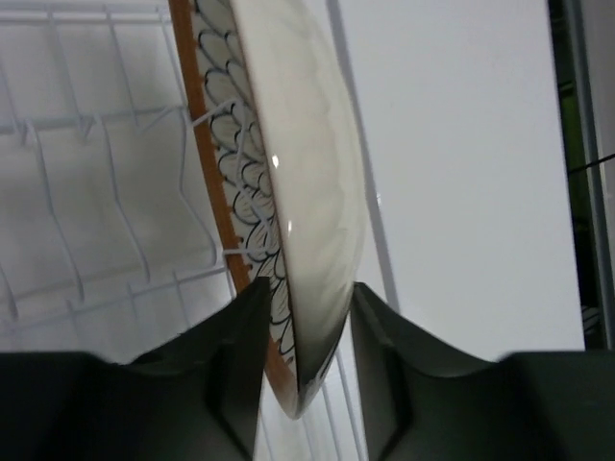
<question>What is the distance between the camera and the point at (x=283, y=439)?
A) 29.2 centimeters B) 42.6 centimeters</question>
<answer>A) 29.2 centimeters</answer>
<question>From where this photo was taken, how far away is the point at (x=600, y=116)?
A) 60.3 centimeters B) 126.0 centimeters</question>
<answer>A) 60.3 centimeters</answer>
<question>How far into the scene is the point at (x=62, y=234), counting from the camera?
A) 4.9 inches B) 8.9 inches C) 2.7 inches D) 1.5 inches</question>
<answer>B) 8.9 inches</answer>
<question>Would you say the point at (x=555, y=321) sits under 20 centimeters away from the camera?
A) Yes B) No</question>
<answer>B) No</answer>
